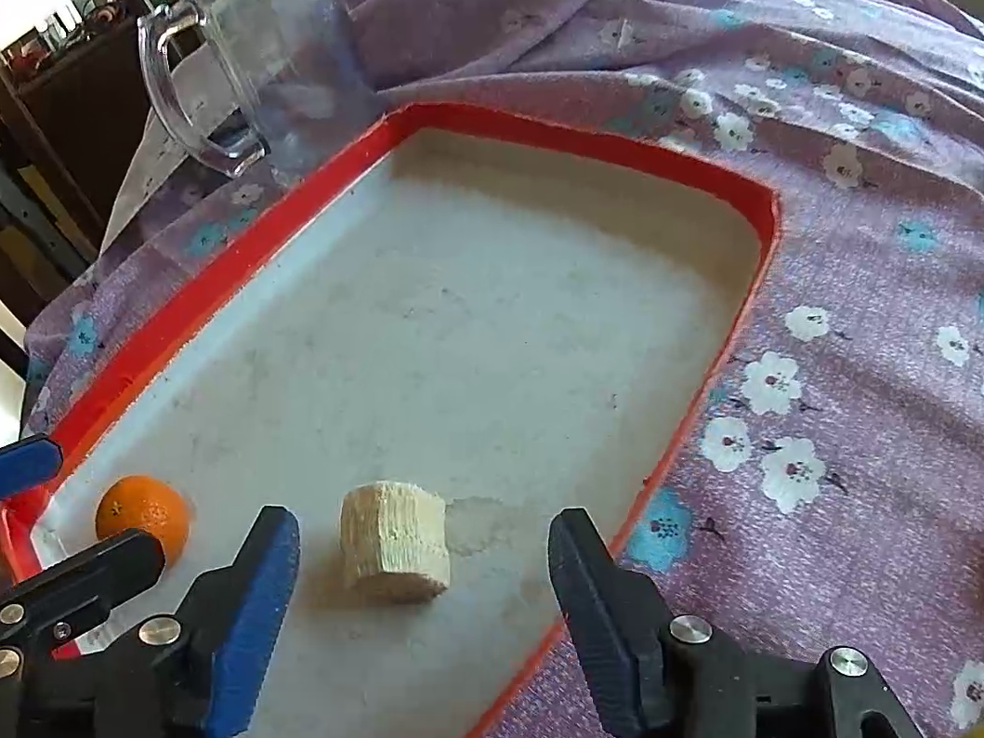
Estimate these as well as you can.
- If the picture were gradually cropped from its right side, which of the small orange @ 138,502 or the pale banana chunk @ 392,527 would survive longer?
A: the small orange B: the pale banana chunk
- A
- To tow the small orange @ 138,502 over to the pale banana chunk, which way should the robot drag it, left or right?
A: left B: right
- B
